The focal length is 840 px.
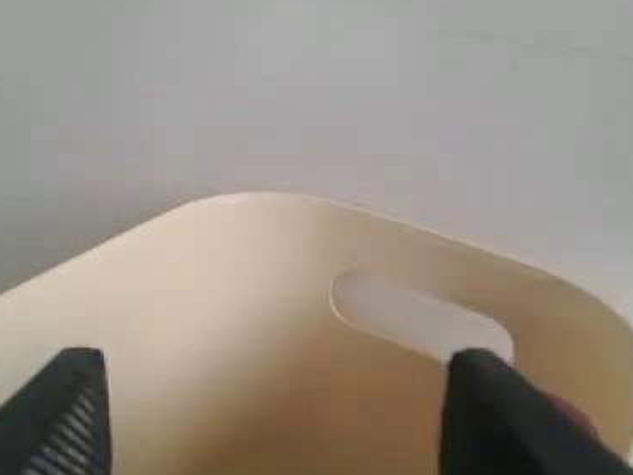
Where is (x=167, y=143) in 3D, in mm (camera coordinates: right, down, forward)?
(-66, -41, 366)

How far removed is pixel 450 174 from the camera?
311 mm

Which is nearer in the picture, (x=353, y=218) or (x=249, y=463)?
(x=353, y=218)

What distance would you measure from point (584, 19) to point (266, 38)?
4.65 inches

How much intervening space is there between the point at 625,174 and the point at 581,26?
0.051 metres

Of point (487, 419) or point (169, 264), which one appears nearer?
point (487, 419)

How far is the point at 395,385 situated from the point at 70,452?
0.254 meters

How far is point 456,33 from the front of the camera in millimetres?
288

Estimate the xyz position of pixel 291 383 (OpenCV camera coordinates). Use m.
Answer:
(-0.011, 0.062, 0.365)

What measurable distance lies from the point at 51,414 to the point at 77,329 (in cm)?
19.5

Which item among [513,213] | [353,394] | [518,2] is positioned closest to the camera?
[518,2]

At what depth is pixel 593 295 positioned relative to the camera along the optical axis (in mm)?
285

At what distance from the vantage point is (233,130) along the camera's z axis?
1.139 ft

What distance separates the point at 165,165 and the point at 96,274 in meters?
0.098

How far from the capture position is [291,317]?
352mm

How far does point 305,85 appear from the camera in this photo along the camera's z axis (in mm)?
323

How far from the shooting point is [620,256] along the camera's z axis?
0.295 meters

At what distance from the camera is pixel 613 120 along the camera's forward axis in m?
0.277

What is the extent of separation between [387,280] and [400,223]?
0.027 metres

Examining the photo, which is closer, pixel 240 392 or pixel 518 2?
pixel 518 2

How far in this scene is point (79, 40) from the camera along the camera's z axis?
36.4cm

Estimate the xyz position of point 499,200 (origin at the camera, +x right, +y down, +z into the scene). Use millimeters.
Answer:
(66, -14, 307)

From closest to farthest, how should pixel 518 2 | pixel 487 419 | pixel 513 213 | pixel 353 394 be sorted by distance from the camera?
1. pixel 487 419
2. pixel 518 2
3. pixel 513 213
4. pixel 353 394
